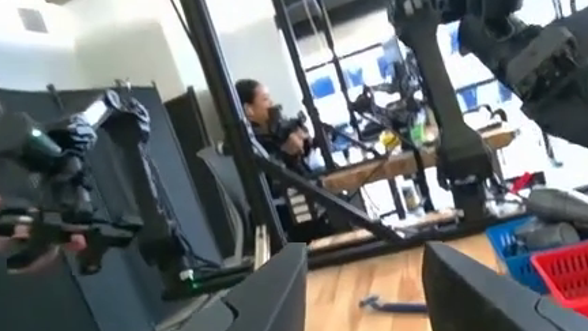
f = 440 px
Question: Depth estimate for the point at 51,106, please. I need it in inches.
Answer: It's roughly 109.2in from the lens.

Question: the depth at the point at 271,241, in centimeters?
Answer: About 80.5cm.

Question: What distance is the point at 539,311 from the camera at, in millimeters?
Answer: 65mm from the camera.

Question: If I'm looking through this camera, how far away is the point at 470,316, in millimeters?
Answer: I'd say 76mm.

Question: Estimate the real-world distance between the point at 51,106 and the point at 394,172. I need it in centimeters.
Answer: Roughly 214.0cm.

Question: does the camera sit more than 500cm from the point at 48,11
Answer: no

